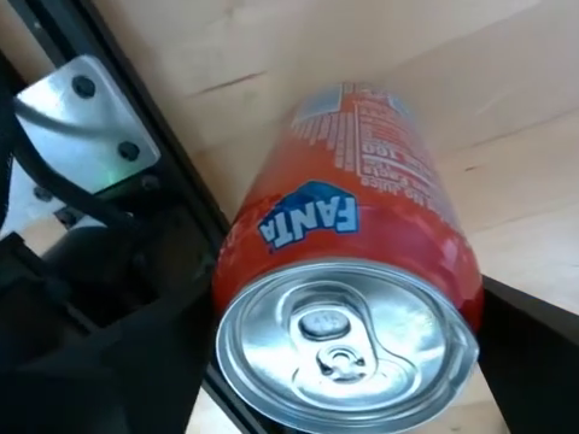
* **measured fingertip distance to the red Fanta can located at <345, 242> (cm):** 3.5
